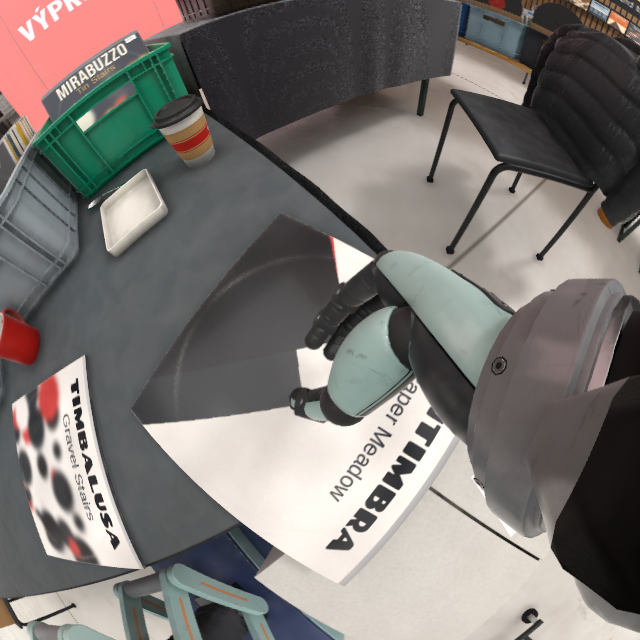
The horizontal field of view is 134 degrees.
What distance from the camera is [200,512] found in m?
0.23

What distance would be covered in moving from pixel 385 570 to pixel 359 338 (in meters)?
0.34

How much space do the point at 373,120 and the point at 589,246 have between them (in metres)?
1.34

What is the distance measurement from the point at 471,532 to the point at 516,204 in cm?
130.7

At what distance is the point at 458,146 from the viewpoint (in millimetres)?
1116

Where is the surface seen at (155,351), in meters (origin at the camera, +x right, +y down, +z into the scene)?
(-0.204, 0.039, 0.297)

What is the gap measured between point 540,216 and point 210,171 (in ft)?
4.49

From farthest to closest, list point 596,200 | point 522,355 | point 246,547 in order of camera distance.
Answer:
point 596,200 → point 246,547 → point 522,355

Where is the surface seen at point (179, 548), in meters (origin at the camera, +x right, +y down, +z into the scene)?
(-0.167, 0.271, 0.215)

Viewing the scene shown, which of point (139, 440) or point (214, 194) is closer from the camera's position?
point (139, 440)

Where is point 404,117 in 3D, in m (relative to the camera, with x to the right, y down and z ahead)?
(0.485, -1.161, 1.224)

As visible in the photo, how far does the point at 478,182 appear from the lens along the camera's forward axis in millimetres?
1022

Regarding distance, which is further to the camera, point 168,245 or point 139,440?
point 168,245

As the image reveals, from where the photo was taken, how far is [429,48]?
2.420 feet

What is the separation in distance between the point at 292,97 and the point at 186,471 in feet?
3.40

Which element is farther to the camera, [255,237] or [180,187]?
[180,187]

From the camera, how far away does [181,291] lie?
0.32 metres

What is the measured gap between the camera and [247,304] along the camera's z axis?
296mm

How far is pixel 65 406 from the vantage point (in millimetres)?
277

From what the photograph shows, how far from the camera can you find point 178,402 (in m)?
0.27

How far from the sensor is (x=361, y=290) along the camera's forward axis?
0.15 m

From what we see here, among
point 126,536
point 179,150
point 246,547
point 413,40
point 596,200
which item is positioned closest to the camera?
point 126,536

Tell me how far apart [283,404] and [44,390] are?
17.32 inches
